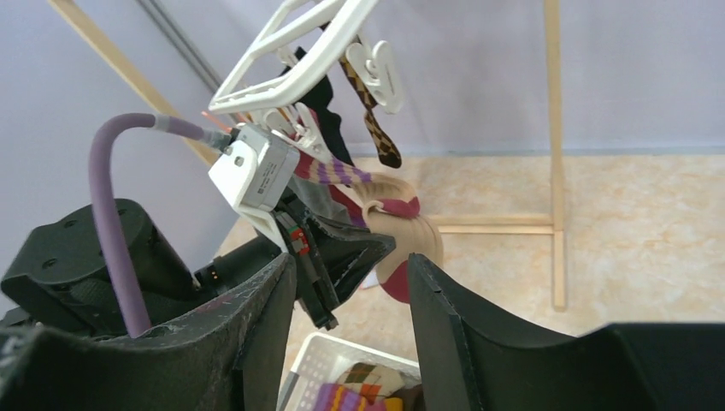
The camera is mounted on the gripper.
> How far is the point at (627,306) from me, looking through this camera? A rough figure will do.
Roughly 19 in
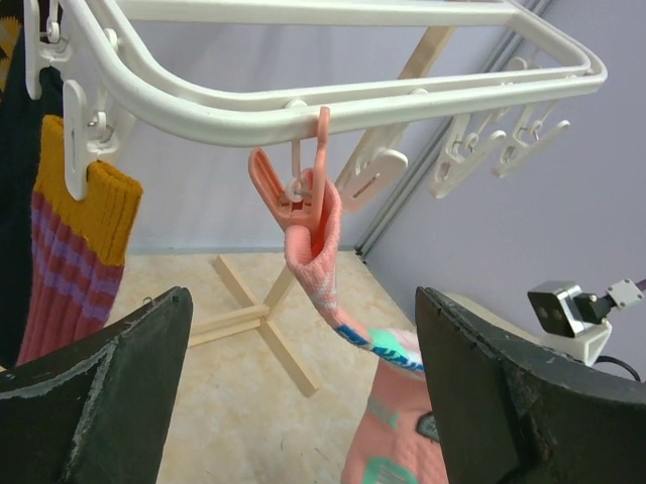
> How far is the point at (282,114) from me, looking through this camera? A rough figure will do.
Roughly 6 in
